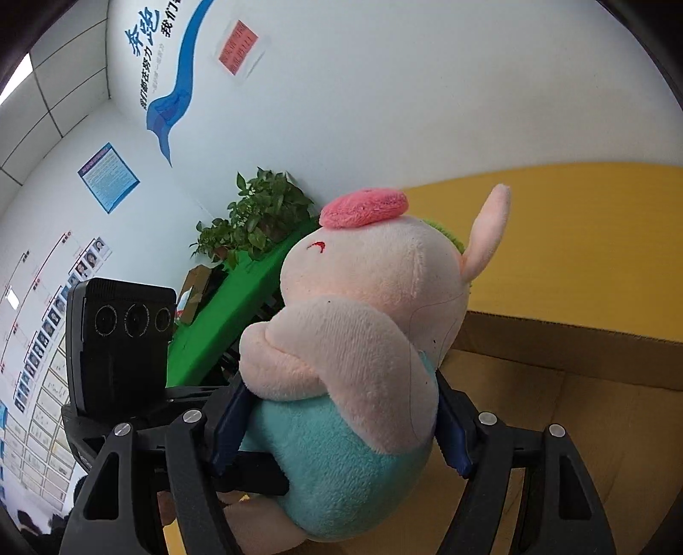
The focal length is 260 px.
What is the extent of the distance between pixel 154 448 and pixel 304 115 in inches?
35.37

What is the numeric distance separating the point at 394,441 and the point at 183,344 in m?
1.30

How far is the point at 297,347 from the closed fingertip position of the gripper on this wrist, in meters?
0.06

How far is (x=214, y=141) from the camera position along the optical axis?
1071 mm

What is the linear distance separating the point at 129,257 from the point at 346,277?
2.30 metres

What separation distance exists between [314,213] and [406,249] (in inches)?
42.98

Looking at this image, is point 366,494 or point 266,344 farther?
point 266,344

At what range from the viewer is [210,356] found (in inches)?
34.63

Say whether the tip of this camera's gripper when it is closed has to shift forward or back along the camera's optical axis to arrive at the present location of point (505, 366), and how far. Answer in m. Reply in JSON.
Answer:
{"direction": "forward", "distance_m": 0.097}

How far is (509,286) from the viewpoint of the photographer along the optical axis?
300 millimetres

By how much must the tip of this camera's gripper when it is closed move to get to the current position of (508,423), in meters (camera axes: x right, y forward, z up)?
(0.157, 0.055, -0.084)

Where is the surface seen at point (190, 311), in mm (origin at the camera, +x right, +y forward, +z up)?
(-808, 1271, -90)

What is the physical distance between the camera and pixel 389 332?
0.07 meters

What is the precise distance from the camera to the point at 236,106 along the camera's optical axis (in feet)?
2.61

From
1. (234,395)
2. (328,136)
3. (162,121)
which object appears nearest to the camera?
(234,395)

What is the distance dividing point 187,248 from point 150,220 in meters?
0.43

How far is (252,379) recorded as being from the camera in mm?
81

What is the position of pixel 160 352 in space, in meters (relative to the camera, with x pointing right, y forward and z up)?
(-0.091, 0.110, -0.030)

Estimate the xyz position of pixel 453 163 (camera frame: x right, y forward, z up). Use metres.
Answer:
(0.296, 0.569, 0.339)

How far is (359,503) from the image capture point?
0.06 m

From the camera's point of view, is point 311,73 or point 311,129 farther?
point 311,129

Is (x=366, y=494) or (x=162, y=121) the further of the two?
(x=162, y=121)

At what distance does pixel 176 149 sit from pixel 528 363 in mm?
2047

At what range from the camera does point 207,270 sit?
1356 millimetres

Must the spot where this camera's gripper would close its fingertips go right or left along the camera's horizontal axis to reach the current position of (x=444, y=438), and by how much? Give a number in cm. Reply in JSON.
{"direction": "right", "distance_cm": 3.5}

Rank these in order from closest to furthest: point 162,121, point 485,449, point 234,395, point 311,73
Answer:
point 485,449 < point 234,395 < point 311,73 < point 162,121

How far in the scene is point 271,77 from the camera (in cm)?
61.2
